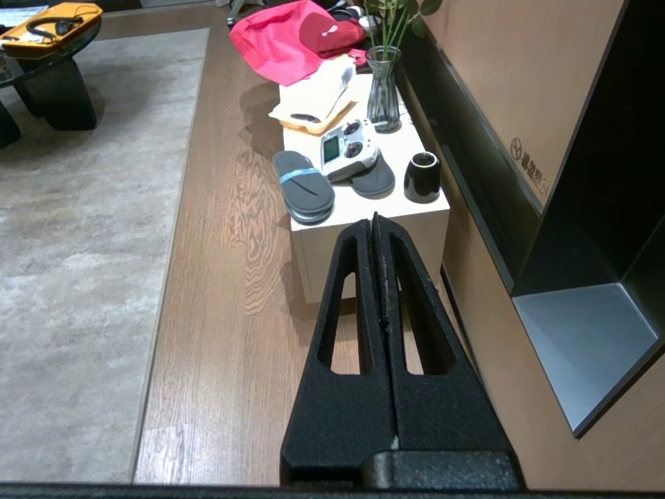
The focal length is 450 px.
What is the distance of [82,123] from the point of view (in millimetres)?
2107

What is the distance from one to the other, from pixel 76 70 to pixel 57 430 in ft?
5.001

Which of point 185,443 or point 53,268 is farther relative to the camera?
point 53,268

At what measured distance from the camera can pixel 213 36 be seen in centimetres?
274.4

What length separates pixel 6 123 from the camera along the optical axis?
2025mm

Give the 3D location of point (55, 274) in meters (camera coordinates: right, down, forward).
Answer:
(-0.965, 0.083, 1.520)

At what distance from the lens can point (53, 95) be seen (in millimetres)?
1993

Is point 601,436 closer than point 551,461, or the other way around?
point 601,436

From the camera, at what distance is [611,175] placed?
747 mm

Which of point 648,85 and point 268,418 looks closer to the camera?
point 648,85

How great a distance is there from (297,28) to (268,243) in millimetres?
803

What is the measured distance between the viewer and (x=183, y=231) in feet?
5.323

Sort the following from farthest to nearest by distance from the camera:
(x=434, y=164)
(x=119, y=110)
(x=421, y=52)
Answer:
(x=119, y=110)
(x=421, y=52)
(x=434, y=164)

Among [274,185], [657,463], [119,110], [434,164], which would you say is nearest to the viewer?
[657,463]

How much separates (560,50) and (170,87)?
2.147 meters

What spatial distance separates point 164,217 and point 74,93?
0.850 metres

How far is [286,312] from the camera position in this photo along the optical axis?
135.7 cm

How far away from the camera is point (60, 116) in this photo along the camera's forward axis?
2081 millimetres

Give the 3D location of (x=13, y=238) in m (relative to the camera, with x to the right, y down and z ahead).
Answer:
(-1.208, -0.041, 1.651)

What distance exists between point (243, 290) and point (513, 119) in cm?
94.5

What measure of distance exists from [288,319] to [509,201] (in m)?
0.731

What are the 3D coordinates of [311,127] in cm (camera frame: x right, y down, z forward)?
(-6.7, -34.7, 125.5)

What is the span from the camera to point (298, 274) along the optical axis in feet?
4.755
